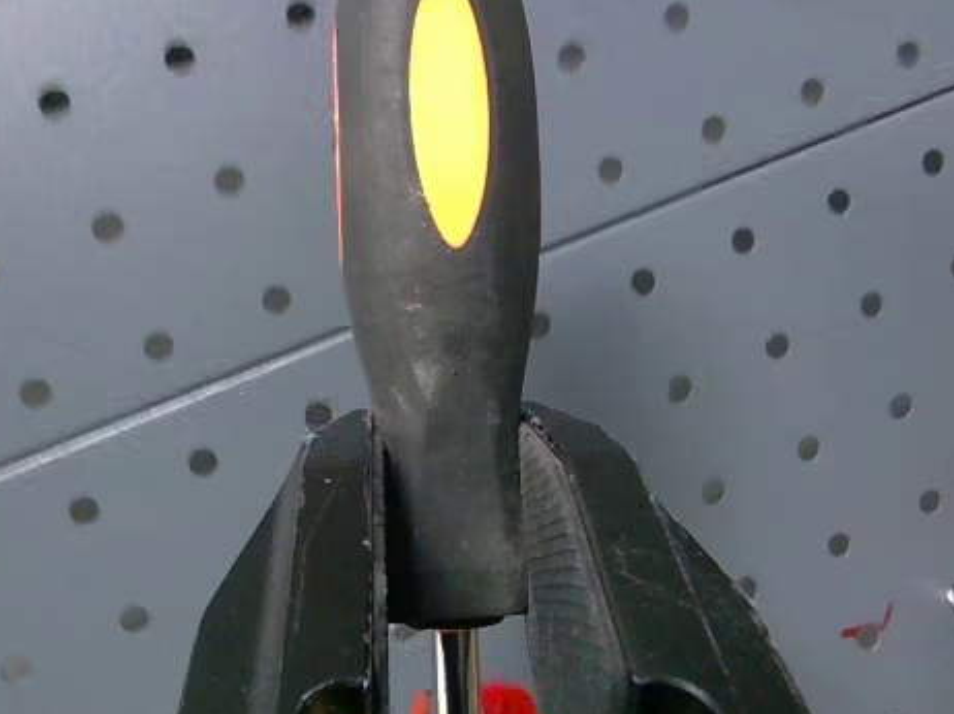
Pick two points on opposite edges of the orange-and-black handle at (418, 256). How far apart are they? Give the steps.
Real span ≈ 2.3 cm
Endpoints: (341, 258), (537, 253)
Span in the image = √((537 - 341)² + (258 - 253)²) = 196 px
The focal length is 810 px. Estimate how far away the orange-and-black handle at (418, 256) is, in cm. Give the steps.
Depth = focal length × real span / span in the image = 810 × 2.3 / 196 = 9.5 cm
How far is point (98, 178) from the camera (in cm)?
17.8
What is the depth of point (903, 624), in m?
0.225
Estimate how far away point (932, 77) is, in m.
0.209
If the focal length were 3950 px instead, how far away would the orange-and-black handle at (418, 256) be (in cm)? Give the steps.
Depth = focal length × real span / span in the image = 3950 × 2.3 / 196 = 46.4 cm
